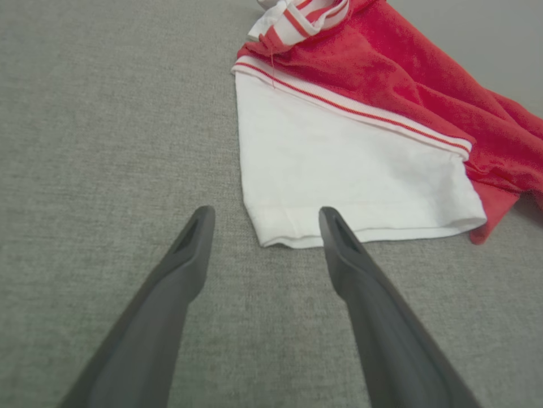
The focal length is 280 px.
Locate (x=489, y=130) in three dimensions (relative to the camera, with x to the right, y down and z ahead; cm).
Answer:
(14.9, -5.0, 18.1)

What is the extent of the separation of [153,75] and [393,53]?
18.0 cm

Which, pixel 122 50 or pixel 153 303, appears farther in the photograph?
pixel 122 50

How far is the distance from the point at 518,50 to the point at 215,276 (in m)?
0.890

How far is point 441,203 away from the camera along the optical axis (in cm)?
15.8

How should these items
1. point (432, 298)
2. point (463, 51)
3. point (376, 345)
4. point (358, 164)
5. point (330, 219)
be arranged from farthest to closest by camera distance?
point (463, 51)
point (358, 164)
point (432, 298)
point (330, 219)
point (376, 345)

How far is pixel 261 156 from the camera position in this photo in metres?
0.152

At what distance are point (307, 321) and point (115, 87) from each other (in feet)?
0.530

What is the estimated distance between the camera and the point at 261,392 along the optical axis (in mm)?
100

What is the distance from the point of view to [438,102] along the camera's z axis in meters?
0.194

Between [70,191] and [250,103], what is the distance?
4.27 inches

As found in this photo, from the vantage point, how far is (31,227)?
4.17 inches

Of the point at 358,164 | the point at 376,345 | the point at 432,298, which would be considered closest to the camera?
the point at 376,345

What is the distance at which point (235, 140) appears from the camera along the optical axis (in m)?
0.156

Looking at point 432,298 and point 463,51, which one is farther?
point 463,51

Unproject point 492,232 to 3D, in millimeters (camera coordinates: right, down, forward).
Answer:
(141, 18, 172)

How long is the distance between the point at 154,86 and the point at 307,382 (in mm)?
173

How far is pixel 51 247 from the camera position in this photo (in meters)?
0.104

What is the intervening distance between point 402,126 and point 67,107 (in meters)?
0.196

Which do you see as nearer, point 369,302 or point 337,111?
point 369,302

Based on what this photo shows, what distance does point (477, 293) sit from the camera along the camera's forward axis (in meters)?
0.146

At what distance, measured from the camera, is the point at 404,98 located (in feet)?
0.602

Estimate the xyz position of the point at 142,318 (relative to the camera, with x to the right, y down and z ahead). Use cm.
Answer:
(-3.0, 2.6, 6.5)
